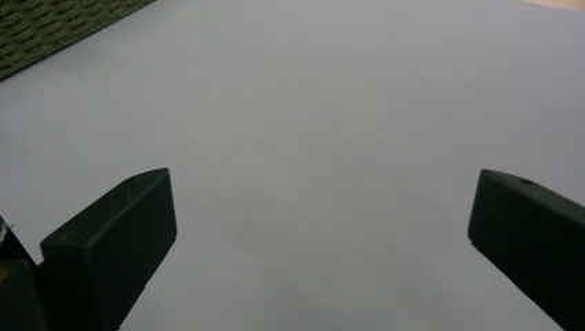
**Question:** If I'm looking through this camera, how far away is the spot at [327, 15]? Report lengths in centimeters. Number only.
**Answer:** 36.0

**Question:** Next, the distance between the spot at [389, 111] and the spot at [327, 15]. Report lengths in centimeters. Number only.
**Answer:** 17.1

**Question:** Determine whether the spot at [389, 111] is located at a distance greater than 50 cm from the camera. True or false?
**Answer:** false

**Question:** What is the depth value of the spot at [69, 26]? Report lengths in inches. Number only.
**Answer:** 14.1

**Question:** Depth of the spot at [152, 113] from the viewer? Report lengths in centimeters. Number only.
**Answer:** 28.8

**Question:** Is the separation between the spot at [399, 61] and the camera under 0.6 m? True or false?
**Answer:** true

